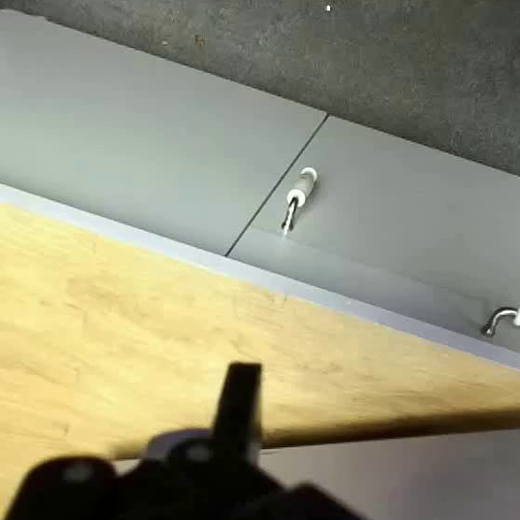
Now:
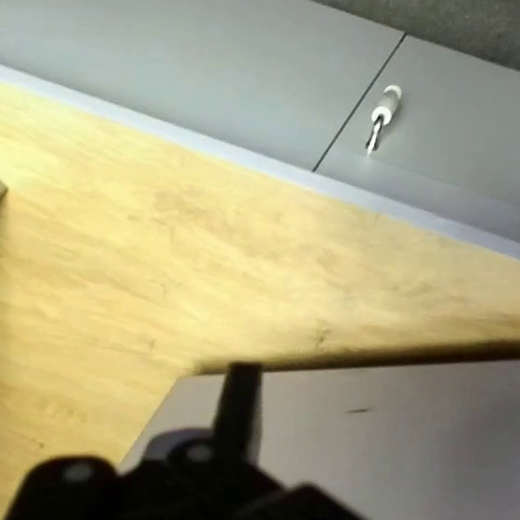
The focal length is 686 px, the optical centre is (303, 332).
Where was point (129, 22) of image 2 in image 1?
[49, 109]
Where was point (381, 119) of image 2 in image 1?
[295, 201]
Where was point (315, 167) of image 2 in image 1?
[228, 252]
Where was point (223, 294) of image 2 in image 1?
[138, 376]
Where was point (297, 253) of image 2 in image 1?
[210, 336]
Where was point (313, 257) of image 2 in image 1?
[226, 339]
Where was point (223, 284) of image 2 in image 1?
[138, 367]
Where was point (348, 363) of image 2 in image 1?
[265, 442]
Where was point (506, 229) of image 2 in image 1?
[413, 307]
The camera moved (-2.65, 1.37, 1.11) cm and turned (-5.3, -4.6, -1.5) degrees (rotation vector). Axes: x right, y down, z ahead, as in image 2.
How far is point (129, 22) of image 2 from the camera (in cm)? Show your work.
In image 1: (49, 109)
Lens distortion: small
Corrected for the turn = (49, 109) rotated by (5.3, 4.6, 1.5) degrees = (109, 37)
Disparity in x = 109 − 129 = -20 px
Pixels from centre = 109 − 303 = -194 px
Depth = (focal length × move right − pixels from centre × move ahead) ÷ disparity = (686 × (-2.65) − (-194) × 1.11) ÷ (-20) = (-1817.9 − (-215.34)) ÷ (-20) = -1602.56 ÷ (-20) = 80.1 cm
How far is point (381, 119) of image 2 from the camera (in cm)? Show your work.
In image 1: (295, 201)
Lens distortion: small
Corrected for the turn = (295, 201) rotated by (5.3, 4.6, 1.5) degrees = (355, 134)
Disparity in x = 355 − 381 = -26 px
Pixels from centre = 355 − 303 = 52 px
Depth = (focal length × move right − pixels from centre × move ahead) ÷ disparity = (686 × (-2.65) − 52 × 1.11) ÷ (-26) = (-1817.9 − 57.72) ÷ (-26) = -1875.62 ÷ (-26) = 72.1 cm
